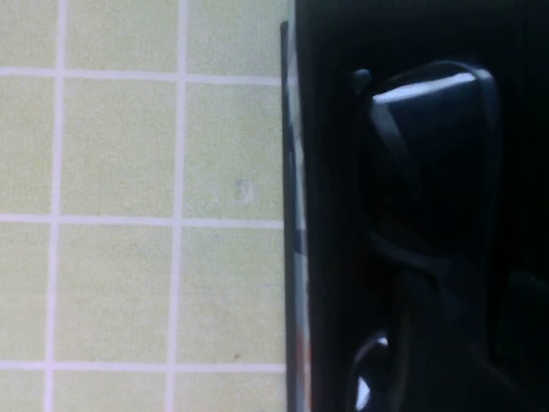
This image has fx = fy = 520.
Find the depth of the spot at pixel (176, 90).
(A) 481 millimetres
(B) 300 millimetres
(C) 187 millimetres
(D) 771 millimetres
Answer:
C
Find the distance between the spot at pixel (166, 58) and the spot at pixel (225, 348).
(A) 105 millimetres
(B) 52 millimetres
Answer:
A
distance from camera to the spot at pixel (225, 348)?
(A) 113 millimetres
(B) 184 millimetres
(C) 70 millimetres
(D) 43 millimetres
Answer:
B
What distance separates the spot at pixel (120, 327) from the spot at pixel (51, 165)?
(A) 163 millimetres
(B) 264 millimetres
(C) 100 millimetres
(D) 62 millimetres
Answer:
D
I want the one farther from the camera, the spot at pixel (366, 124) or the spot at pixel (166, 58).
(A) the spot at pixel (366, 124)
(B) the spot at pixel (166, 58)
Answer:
B
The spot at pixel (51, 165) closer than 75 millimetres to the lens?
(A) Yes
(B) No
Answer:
B
